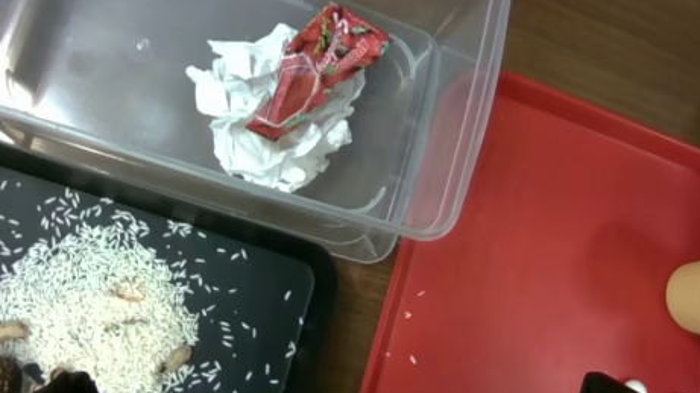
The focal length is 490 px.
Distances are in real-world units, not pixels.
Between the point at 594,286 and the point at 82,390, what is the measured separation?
0.396 meters

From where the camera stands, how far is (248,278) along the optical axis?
338mm

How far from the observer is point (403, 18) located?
386 mm

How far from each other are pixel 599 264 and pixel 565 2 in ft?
0.752

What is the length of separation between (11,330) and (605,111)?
0.463m

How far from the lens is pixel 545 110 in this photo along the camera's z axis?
41.2 centimetres

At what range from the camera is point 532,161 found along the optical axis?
402 millimetres

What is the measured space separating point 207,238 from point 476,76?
20.5 centimetres

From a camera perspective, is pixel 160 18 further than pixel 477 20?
Yes

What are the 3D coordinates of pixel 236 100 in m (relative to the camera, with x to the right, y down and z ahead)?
(-0.074, -0.061, 0.321)

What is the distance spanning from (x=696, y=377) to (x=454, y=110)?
30.7 centimetres

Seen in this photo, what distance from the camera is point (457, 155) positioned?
291 mm

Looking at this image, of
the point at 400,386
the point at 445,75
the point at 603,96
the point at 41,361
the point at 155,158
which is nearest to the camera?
the point at 155,158

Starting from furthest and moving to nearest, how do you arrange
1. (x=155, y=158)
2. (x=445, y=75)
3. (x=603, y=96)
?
(x=603, y=96) > (x=445, y=75) > (x=155, y=158)

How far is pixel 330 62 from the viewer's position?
348mm

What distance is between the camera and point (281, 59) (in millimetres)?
337

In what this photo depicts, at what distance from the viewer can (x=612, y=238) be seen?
405 mm

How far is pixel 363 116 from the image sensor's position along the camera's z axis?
37.7 cm

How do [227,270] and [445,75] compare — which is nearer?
[227,270]

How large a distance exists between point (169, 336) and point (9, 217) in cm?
12.9

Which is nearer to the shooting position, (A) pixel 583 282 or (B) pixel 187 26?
(B) pixel 187 26

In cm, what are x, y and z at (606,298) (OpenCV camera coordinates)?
(20.7, 8.2, 39.5)

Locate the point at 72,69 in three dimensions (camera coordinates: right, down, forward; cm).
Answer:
(-19.2, -8.8, 34.0)
